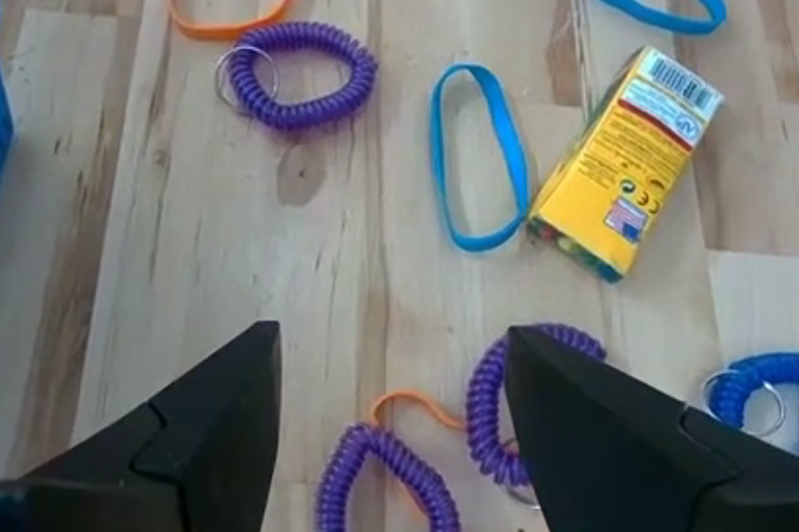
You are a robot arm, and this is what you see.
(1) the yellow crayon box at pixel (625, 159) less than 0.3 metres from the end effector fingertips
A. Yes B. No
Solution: A.
